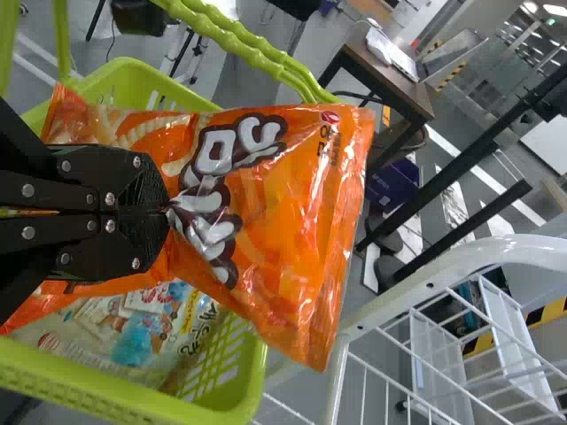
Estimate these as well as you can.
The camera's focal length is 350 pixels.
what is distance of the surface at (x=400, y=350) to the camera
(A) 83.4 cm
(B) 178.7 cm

B

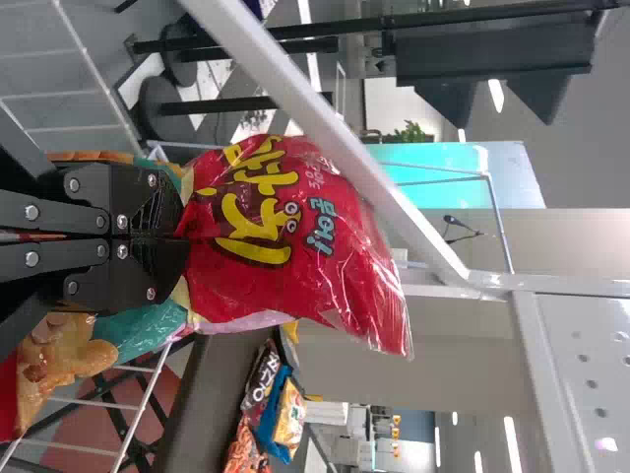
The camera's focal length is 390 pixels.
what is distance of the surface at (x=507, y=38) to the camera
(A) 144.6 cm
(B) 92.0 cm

A

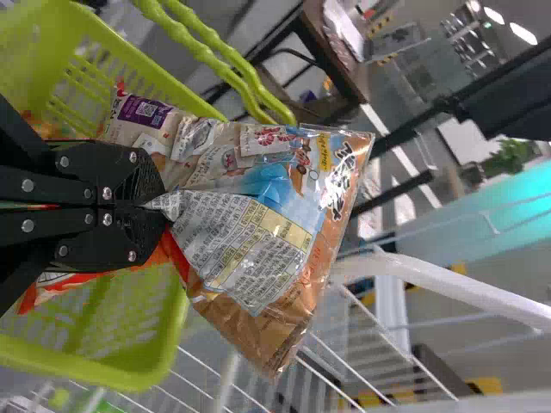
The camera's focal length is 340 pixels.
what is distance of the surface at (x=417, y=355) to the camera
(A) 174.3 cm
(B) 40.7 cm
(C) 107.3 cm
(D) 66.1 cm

C

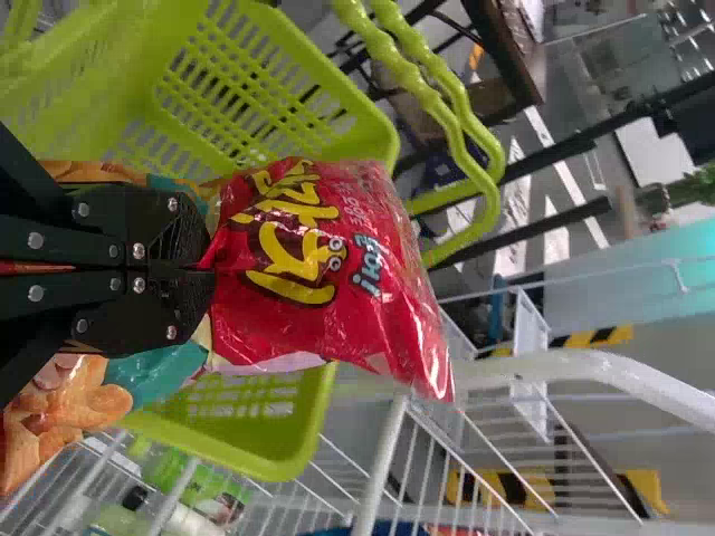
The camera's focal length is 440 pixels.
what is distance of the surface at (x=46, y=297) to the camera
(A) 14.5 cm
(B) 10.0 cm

B

